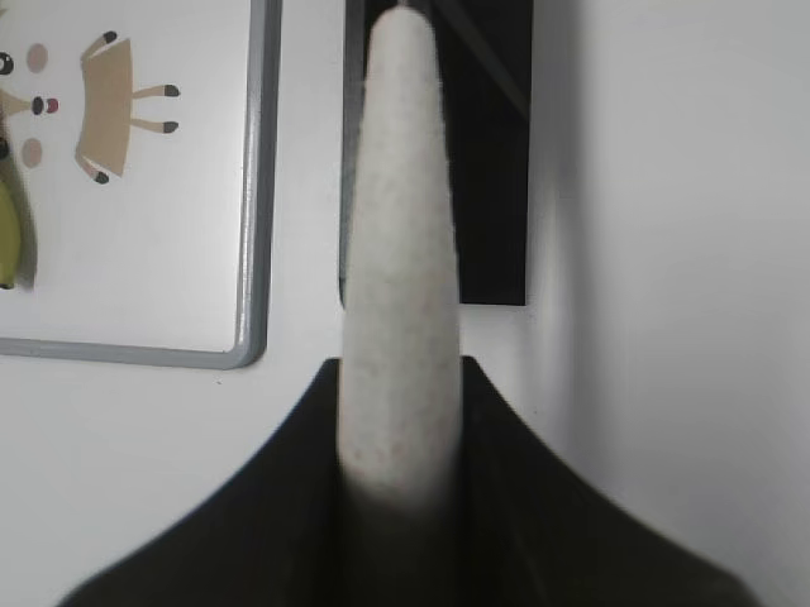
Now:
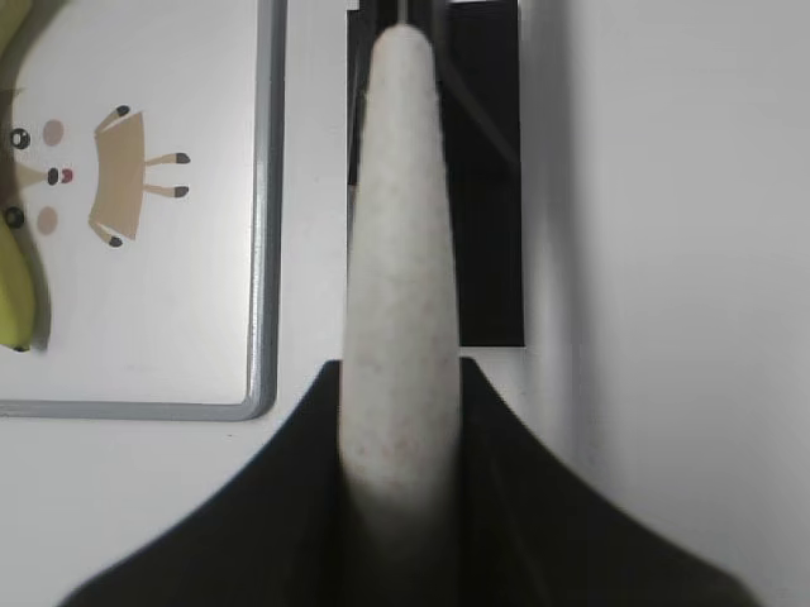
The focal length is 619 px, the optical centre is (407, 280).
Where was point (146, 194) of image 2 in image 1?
[133, 128]
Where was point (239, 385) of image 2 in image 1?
[228, 333]
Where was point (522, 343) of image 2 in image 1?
[522, 302]
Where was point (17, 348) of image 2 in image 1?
[3, 285]
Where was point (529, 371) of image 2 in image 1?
[529, 332]
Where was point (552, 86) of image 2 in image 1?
[573, 24]
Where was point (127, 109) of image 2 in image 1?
[114, 35]
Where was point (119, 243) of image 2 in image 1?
[106, 179]
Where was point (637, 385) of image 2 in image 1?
[641, 352]
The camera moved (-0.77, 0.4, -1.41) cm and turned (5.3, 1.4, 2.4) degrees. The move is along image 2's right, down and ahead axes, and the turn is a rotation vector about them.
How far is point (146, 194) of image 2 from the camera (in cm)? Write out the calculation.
Match in image 1: (133, 128)
Lens distortion: small
With the camera's turn undone = (133, 128) rotated by (-5.3, -1.4, -2.4) degrees = (115, 198)
Shift in x = 115 - 146 = -31 px
Pixels from centre = 115 - 407 = -292 px
Depth = (focal length * move right - pixels from centre * move ahead) / shift = (619 * (-0.77) - (-292) * (-1.41)) / (-31) = (-476.63 - 411.72) / (-31) = -888.35 / (-31) = 28.7 cm
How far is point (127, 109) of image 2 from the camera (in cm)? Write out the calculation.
Match in image 1: (114, 35)
Lens distortion: small
With the camera's turn undone = (114, 35) rotated by (-5.3, -1.4, -2.4) degrees = (96, 109)
Shift in x = 96 - 127 = -31 px
Pixels from centre = 96 - 407 = -311 px
Depth = (focal length * move right - pixels from centre * move ahead) / shift = (619 * (-0.77) - (-311) * (-1.41)) / (-31) = (-476.63 - 438.51) / (-31) = -915.14 / (-31) = 29.5 cm
